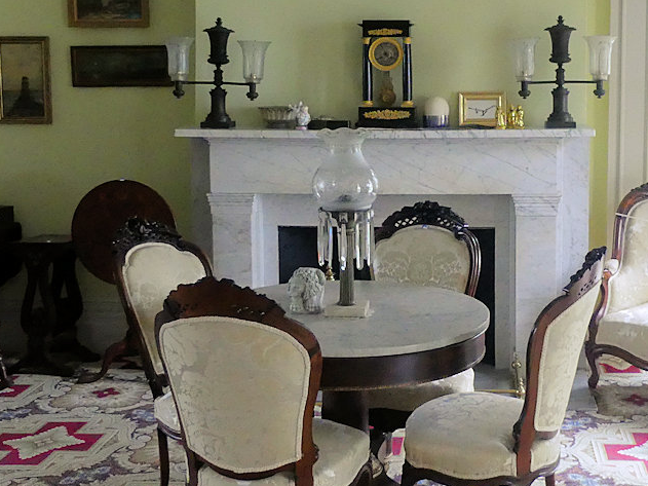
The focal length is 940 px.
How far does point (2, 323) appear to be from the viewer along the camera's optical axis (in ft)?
20.3

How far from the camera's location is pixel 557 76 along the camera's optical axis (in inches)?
199

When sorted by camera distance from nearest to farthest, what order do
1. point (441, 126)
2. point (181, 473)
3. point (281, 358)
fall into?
point (281, 358), point (181, 473), point (441, 126)

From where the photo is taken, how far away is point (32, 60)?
234 inches

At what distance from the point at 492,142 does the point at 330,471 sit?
274 centimetres

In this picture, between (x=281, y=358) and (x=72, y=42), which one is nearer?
(x=281, y=358)

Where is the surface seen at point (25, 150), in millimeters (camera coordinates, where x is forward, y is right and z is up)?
(6044, -1858, 582)

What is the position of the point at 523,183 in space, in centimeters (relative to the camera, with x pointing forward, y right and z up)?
(518, 112, 33)

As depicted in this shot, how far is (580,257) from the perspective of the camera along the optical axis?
17.7 feet

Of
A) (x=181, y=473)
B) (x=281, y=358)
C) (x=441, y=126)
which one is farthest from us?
(x=441, y=126)

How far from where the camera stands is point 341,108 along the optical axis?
17.8ft

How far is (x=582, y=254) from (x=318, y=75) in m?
1.85

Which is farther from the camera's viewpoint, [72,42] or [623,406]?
[72,42]

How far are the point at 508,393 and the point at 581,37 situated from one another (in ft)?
6.67

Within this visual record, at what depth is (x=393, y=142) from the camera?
5.26 meters

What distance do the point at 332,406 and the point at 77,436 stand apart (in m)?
1.62

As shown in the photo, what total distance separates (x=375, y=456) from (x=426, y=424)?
366 mm

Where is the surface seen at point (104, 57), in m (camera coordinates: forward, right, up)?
(5.86, -1.34, 1.14)

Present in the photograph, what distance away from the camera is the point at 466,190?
525 cm

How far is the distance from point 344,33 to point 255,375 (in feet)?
10.3

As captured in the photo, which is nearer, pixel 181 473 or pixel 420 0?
pixel 181 473

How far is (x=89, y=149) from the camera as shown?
5988 millimetres

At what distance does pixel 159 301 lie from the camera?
379 cm
